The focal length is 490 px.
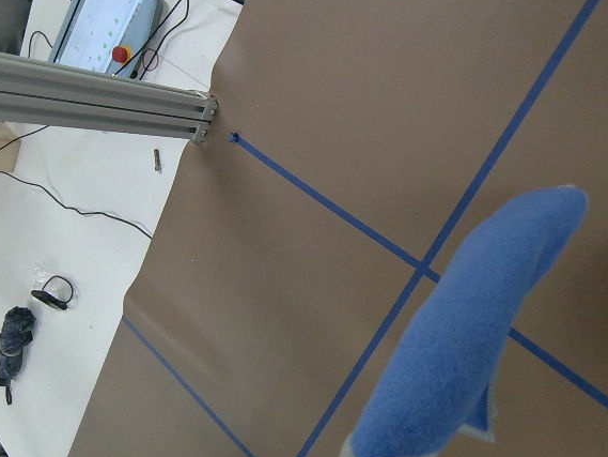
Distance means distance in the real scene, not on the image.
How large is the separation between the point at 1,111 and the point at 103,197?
0.576 metres

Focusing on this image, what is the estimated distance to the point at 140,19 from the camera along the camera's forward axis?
90.3 cm

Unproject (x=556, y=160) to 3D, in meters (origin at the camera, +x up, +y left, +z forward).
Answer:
(0.068, -0.250, 0.490)

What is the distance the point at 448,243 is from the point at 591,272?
0.142 meters

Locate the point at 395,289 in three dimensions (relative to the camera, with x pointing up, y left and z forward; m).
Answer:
(-0.073, -0.110, 0.595)

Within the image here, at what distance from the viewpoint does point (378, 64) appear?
58.3 cm

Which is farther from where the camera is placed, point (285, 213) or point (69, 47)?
point (69, 47)

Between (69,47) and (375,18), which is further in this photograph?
(69,47)

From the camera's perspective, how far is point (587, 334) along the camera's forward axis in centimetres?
48.9

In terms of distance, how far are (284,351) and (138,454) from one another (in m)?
0.408

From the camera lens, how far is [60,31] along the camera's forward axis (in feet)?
3.411

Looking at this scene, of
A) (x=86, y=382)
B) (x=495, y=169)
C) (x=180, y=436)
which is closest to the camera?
(x=495, y=169)

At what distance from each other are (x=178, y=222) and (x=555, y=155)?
539 millimetres

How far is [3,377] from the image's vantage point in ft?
4.231

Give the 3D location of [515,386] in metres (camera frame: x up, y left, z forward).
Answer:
(-0.169, -0.226, 0.529)

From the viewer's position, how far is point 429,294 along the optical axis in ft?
1.880

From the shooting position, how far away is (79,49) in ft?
3.308

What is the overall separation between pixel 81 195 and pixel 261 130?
1.960 feet

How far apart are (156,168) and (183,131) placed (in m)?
0.284

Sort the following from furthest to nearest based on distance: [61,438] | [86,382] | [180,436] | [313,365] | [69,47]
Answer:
[61,438] > [86,382] > [69,47] > [180,436] > [313,365]

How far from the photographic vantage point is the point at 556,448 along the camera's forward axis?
0.512 metres

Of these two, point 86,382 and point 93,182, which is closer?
point 93,182

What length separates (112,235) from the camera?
41.06 inches
